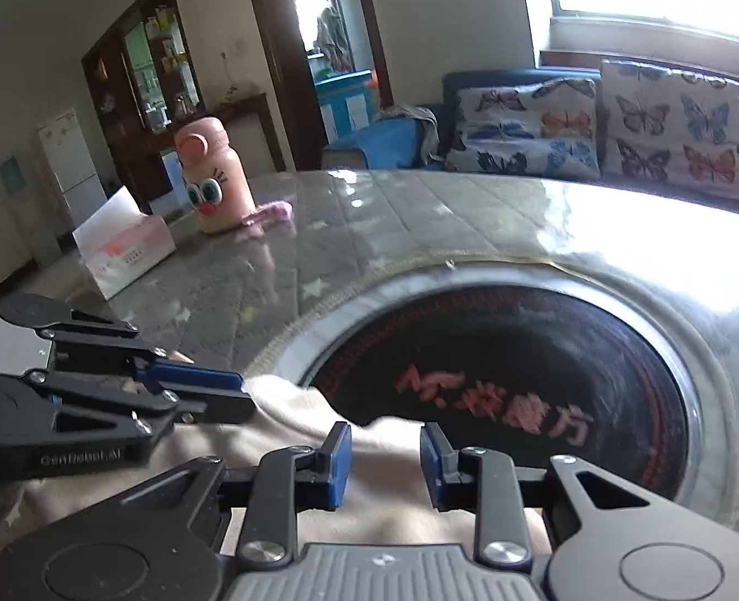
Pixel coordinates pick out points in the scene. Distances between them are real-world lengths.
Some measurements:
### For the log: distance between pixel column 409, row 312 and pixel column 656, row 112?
1524 mm

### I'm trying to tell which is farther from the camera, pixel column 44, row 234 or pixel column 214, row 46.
pixel column 44, row 234

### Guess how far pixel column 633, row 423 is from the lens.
176 mm

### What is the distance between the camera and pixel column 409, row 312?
292 mm

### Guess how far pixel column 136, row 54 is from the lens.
3363 mm

